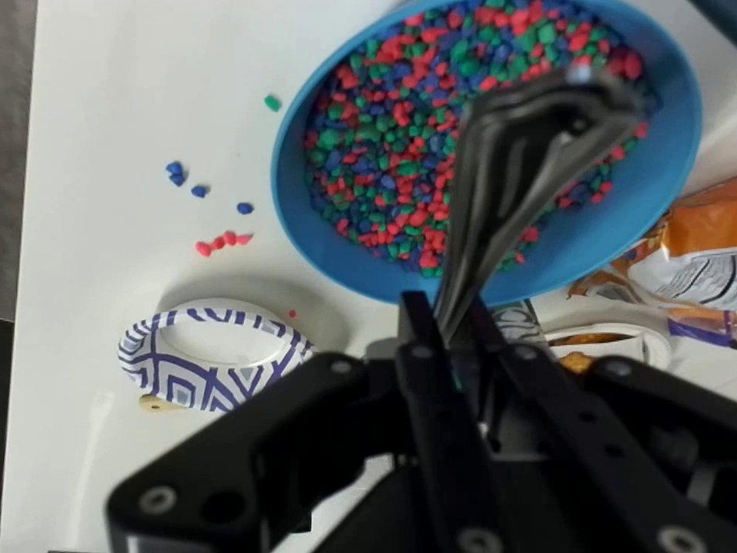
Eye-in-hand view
Q1. How far back from the lens is the surface at (632, 286)? Use centimetres.
A1. around 35.6 cm

Q2. Is the surface at (137, 255) more than 70 cm from where the picture was taken? Write 1 for yes and 0 for no.
A2. 0

Q3. Of the surface at (73, 201) and the surface at (684, 336), which sits deeper in the scene?
A3. the surface at (684, 336)

Q4. depth of the surface at (684, 508)
Use centimetres.
A4. around 7.7 cm

Q5. How far do you reckon the surface at (73, 201) is from the surface at (684, 508)? Use centimetres.
A5. around 34.6 cm

Q6. What's the depth of the surface at (474, 83) in this frame? Use centimetres.
A6. around 23.3 cm

Q7. If I'm looking through this camera, how far away is the surface at (171, 166)? Use centimetres.
A7. around 31.1 cm

